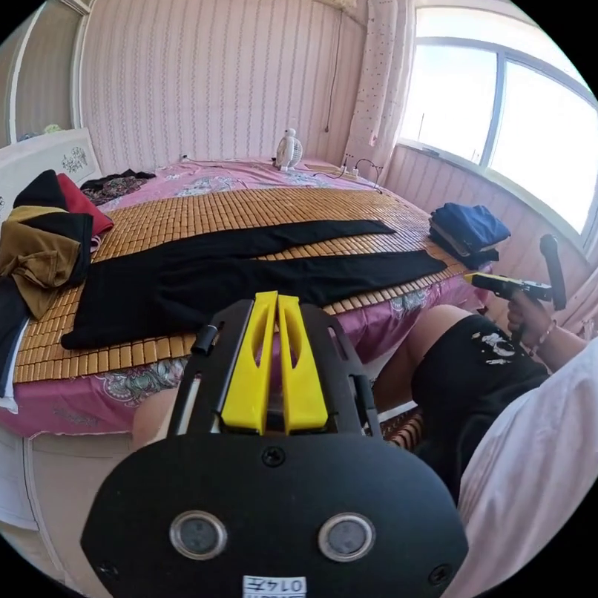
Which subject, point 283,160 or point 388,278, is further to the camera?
point 283,160

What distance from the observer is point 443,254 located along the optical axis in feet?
2.320

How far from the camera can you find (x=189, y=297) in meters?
0.369

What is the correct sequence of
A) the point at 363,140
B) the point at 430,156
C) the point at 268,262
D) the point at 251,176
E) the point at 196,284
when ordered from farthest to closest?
the point at 363,140 → the point at 430,156 → the point at 251,176 → the point at 268,262 → the point at 196,284

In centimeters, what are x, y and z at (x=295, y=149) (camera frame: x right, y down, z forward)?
(-0.4, -103.4, 122.3)

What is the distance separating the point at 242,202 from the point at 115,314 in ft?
2.177

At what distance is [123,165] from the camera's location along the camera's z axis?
1.240 meters

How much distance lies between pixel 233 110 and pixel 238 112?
0.172 ft

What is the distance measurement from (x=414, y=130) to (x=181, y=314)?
2438 millimetres

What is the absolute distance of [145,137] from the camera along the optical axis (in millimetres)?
1182

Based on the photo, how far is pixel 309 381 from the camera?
0.073 meters

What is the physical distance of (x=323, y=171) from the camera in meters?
1.500

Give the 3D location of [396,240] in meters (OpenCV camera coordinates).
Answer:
(0.370, -0.217, 0.720)

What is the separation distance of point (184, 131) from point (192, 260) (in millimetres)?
1835

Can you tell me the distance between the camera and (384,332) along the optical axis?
50.5 cm

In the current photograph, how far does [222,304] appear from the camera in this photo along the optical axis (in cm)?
37.7

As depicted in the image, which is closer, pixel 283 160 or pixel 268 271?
pixel 268 271

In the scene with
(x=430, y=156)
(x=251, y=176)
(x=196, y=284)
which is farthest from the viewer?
(x=430, y=156)

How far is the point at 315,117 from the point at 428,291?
7.234 ft

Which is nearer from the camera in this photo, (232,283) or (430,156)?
(232,283)

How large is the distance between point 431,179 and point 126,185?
7.503 feet

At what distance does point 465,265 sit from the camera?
0.680 metres

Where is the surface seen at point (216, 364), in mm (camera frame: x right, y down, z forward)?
(-32, 26, 74)
